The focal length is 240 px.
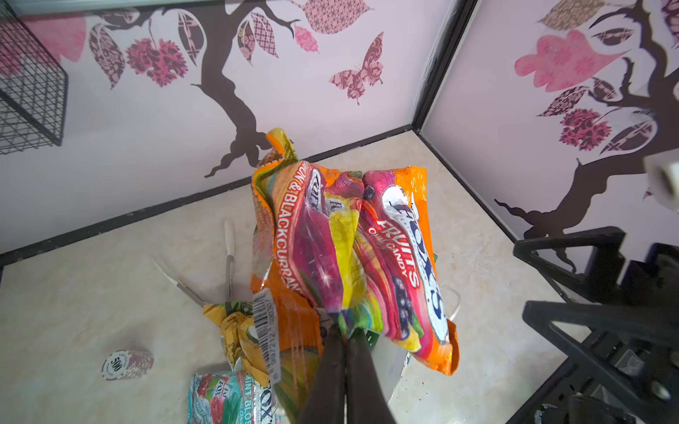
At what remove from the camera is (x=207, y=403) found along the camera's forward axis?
0.40 metres

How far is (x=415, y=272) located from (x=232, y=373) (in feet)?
1.51

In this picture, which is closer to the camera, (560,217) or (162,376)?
(162,376)

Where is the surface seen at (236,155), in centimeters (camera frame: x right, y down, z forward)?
(-29.1, -11.8, 64.6)

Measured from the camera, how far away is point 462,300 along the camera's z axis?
1.828 feet

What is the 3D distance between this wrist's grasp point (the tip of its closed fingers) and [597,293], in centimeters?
26.8

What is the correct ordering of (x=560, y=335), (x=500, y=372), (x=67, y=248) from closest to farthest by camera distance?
(x=560, y=335) → (x=500, y=372) → (x=67, y=248)

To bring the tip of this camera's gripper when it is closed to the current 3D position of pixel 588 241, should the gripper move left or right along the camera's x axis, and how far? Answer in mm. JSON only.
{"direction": "right", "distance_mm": 220}

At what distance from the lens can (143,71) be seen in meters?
0.42

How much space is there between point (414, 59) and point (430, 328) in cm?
78.4

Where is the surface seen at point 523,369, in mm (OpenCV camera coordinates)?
(374, 328, 494)

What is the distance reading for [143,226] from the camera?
0.57m

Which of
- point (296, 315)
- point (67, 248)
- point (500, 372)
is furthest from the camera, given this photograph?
point (67, 248)

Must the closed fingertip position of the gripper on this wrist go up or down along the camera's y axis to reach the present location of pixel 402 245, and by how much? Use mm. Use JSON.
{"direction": "up", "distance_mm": 31}

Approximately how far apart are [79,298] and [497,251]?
0.96m

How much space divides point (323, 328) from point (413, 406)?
1.621 feet

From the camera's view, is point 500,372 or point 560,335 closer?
point 560,335

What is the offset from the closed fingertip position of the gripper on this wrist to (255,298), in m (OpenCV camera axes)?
(-0.036, -0.013, 0.004)

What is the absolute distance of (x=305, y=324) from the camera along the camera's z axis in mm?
89

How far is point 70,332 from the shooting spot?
450 millimetres

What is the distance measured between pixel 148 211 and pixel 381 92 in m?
0.72

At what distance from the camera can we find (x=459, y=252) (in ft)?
2.04

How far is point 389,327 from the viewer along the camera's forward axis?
96mm

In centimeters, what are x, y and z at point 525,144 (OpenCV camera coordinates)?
(47.4, -13.8, 61.7)

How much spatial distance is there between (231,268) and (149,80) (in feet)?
1.24

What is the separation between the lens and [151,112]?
0.48m
